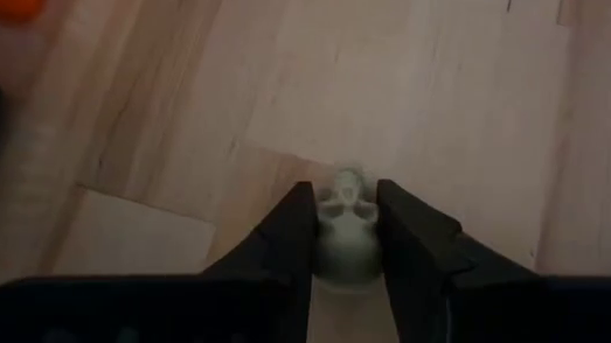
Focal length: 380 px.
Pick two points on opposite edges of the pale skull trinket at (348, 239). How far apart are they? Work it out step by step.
Physical span ~ 3.2 cm
Edge pixels: (348, 168), (348, 285)
Apparent span = 285 - 168 = 117 px
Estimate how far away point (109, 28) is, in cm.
12.0
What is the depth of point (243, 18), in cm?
12.1
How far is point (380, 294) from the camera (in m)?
0.104
